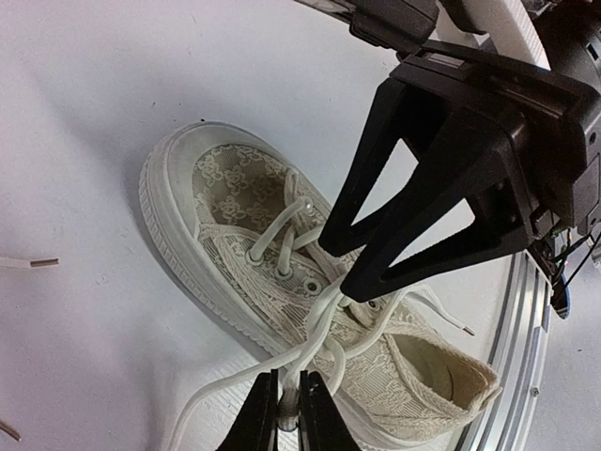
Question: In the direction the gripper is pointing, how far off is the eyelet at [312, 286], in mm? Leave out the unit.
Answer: 60

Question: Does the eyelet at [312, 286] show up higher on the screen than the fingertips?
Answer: yes

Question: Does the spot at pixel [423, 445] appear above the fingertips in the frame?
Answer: no

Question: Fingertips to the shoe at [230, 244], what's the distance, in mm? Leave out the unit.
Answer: 75

